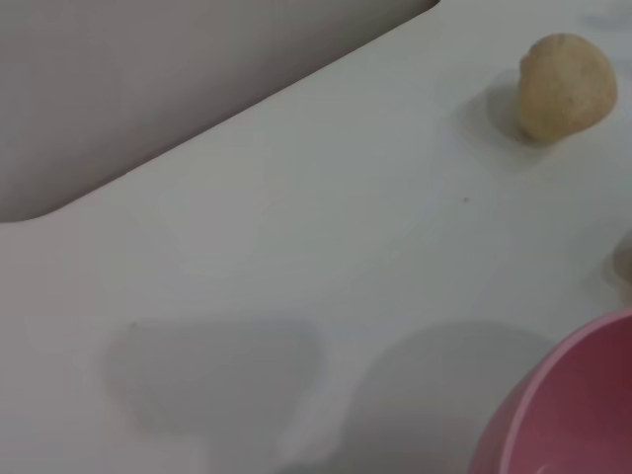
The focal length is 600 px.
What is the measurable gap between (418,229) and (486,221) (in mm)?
40

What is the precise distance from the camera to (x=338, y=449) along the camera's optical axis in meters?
0.277

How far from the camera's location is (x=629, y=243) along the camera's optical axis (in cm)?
34.0

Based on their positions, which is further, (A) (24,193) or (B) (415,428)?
(A) (24,193)

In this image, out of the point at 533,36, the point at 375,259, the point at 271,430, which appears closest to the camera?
the point at 271,430

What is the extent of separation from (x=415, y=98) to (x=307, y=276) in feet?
0.490

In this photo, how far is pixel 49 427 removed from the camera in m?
0.278

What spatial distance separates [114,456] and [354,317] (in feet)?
0.428

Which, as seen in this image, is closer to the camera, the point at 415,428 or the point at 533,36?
the point at 415,428

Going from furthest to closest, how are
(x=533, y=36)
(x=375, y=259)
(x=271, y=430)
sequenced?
(x=533, y=36) > (x=375, y=259) > (x=271, y=430)

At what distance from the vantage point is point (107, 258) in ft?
1.065

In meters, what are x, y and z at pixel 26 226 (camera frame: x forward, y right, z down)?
(0.333, -0.155, -0.007)

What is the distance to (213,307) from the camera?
1.023ft

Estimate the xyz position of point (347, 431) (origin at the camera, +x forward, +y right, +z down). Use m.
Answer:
(0.282, 0.018, 0.089)

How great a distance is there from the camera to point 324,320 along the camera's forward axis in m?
0.310

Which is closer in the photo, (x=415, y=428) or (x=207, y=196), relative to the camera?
(x=415, y=428)

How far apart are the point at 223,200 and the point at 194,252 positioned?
3.7 cm

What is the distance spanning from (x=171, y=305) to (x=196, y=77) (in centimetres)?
14.6

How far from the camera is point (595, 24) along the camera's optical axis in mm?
435

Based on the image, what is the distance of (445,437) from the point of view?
28.2 centimetres

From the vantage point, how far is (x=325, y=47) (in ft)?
1.412

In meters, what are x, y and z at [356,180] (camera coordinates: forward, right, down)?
(0.357, 0.028, -0.035)

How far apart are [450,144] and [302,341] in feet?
0.522
